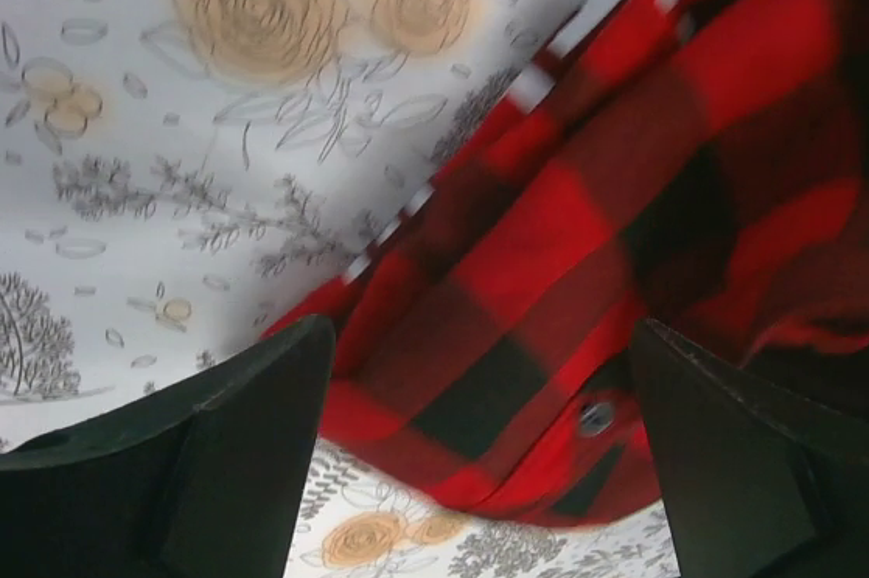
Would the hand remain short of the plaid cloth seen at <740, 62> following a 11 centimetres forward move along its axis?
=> no
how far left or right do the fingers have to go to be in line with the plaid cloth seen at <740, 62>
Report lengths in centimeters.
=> right: 7.0
